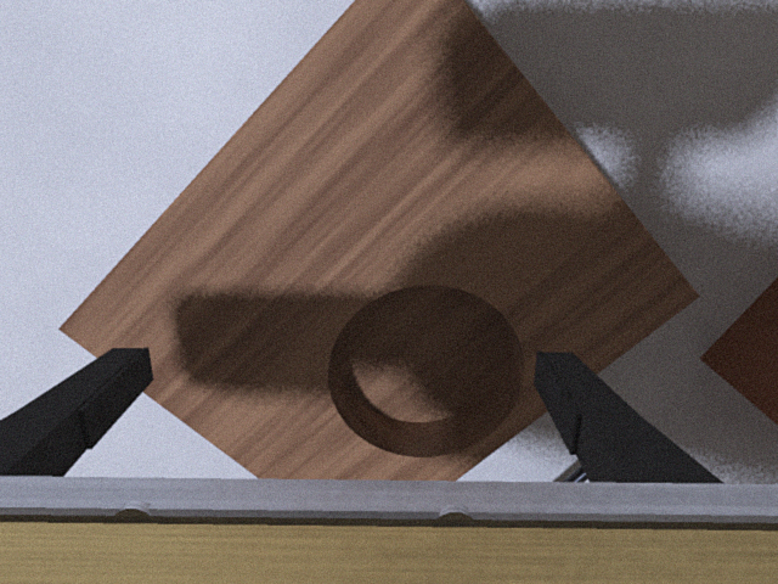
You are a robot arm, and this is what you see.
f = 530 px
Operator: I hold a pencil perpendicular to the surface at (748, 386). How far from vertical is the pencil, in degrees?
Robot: 90
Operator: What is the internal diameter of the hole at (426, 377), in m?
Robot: 0.05
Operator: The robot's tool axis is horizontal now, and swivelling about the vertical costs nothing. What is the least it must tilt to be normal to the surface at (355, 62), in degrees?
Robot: 90
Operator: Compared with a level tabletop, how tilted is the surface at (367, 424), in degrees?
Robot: 90
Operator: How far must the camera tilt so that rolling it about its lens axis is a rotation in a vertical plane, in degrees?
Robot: 69
